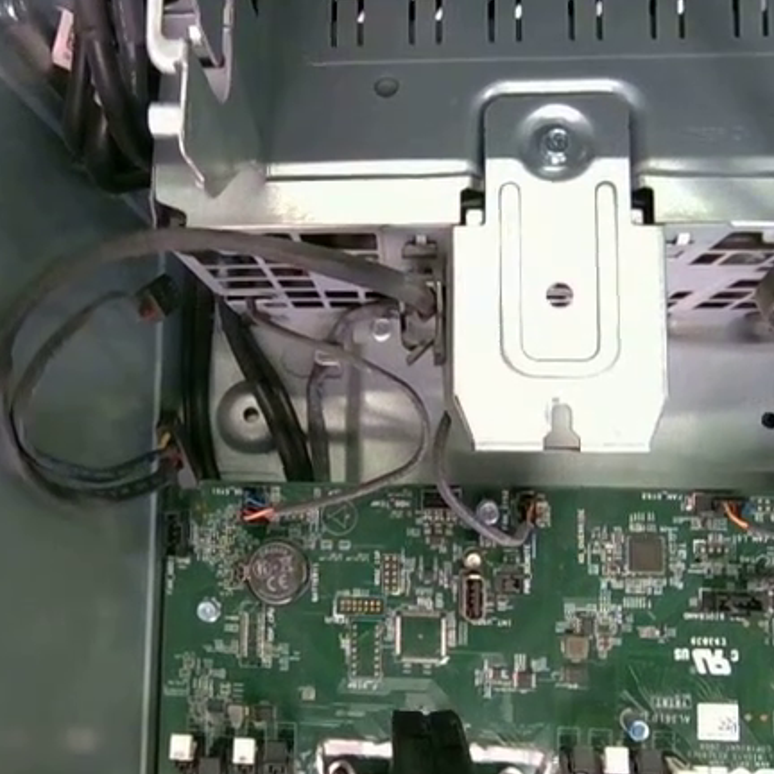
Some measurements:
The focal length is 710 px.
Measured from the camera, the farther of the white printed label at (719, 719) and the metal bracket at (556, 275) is the white printed label.
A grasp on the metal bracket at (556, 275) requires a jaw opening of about 5 centimeters.
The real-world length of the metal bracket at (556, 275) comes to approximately 8 centimeters.
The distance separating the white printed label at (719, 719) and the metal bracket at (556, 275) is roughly 16 centimeters.
